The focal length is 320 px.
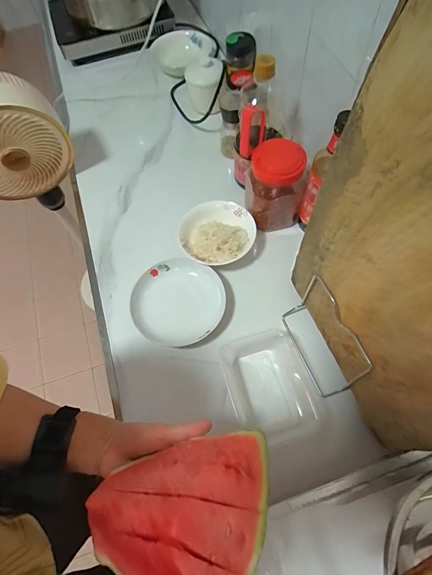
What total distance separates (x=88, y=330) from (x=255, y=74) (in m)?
1.176

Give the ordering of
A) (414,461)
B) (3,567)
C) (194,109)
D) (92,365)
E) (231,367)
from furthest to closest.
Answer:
(92,365), (194,109), (231,367), (414,461), (3,567)

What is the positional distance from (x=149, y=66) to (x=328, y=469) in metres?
0.979

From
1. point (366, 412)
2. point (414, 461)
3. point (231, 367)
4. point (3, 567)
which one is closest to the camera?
point (3, 567)

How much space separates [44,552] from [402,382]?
47.2 cm

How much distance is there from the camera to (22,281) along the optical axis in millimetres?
1770

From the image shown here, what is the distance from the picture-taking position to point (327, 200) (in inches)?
15.33

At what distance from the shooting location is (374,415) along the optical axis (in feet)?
1.499

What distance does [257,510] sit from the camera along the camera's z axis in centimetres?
29.7

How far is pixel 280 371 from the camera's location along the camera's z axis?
554 millimetres

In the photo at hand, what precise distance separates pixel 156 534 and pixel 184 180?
2.433 feet

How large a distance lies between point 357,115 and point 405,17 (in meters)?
0.079

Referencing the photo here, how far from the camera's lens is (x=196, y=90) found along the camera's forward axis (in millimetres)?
778

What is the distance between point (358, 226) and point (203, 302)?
1.017 ft

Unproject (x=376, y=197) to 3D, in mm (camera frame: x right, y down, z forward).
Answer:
(154, -87, 310)

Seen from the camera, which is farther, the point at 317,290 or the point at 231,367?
the point at 231,367

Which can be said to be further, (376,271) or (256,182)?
(256,182)

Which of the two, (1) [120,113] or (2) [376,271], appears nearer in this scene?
(2) [376,271]

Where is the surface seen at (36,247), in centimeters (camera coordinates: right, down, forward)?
(-99.2, -22.2, 178.0)

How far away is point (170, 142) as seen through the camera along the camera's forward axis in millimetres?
789

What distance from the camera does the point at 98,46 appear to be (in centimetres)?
87.7

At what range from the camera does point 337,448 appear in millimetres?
478

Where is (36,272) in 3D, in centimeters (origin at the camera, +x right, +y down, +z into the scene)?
(-99.3, -8.3, 178.1)
